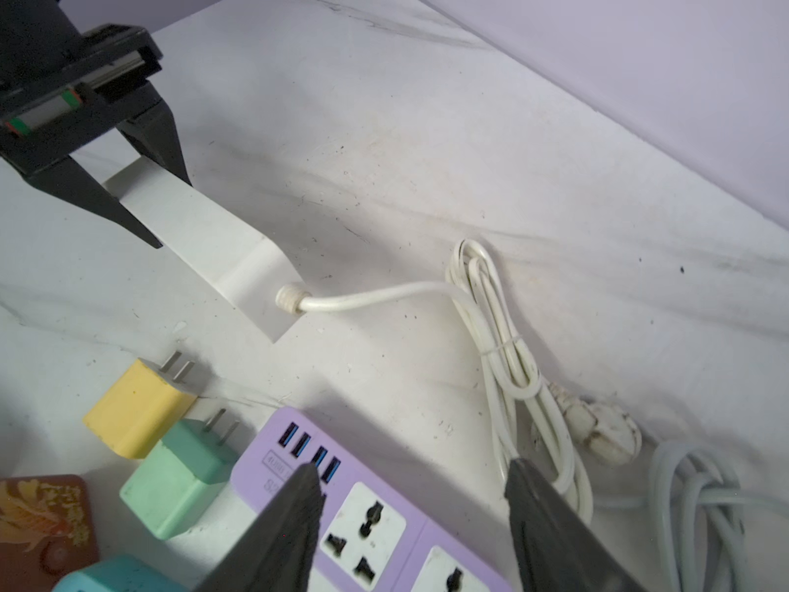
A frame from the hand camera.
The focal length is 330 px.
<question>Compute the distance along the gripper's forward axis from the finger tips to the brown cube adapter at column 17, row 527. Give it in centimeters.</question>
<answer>Roughly 3.6 centimeters.</answer>
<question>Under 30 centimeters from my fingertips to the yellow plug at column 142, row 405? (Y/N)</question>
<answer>Y</answer>
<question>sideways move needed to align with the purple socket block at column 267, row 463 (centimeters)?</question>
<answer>Approximately 8.4 centimeters to the left.</answer>
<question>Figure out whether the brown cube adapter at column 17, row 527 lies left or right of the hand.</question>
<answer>Should be left.</answer>
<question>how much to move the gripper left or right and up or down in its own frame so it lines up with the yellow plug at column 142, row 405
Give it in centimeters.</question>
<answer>To line the gripper up with the yellow plug at column 142, row 405 in its own frame, it should move 16.9 centimeters to the left and 6.3 centimeters down.</answer>
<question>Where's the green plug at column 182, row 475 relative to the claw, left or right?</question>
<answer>Left, no doubt.</answer>
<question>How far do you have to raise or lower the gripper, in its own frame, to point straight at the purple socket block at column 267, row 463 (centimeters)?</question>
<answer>Shift 7.8 centimeters down.</answer>
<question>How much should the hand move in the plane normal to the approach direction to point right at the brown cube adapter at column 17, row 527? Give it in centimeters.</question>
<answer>It's 20.0 centimeters to the left and 8.6 centimeters down.</answer>
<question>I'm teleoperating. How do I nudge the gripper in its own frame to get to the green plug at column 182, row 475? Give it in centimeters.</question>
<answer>In the end effector's own frame, reaching the green plug at column 182, row 475 takes a move of 13.2 centimeters to the left, 8.3 centimeters down and 6.1 centimeters forward.</answer>
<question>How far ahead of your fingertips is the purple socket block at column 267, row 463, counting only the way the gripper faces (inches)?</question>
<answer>2.6 inches more.</answer>
